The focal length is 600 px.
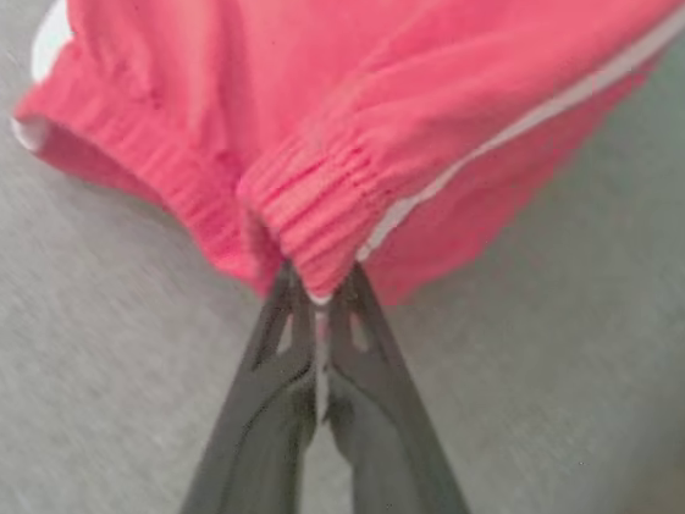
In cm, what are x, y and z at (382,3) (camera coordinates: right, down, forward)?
(1.6, -10.1, 23.3)

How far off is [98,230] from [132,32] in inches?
2.60

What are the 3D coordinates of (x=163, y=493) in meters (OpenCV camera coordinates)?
(-0.050, 0.066, 0.166)

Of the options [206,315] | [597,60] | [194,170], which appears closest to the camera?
[597,60]

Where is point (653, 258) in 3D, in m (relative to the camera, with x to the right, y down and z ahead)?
(0.117, 0.000, 0.228)

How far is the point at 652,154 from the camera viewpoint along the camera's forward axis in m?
0.244

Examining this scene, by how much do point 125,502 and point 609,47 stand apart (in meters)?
0.163

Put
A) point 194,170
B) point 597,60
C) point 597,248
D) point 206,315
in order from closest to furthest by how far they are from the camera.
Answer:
1. point 597,60
2. point 194,170
3. point 206,315
4. point 597,248

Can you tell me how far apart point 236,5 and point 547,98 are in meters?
0.149

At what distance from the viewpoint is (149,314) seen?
184 mm

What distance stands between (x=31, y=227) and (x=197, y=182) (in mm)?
71

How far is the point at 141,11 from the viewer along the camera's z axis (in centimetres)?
19.9

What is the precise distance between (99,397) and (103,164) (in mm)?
75

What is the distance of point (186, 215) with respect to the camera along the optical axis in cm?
16.1

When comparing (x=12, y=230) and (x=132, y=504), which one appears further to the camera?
(x=12, y=230)

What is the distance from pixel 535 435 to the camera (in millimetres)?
196

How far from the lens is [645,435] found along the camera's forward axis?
209 mm

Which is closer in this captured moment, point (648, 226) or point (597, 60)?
point (597, 60)

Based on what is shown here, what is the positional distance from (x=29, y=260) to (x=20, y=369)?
35 millimetres

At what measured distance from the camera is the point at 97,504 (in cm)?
16.2

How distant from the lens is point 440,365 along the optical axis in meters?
0.195

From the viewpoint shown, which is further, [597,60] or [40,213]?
[40,213]

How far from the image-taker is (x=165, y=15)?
0.677 feet
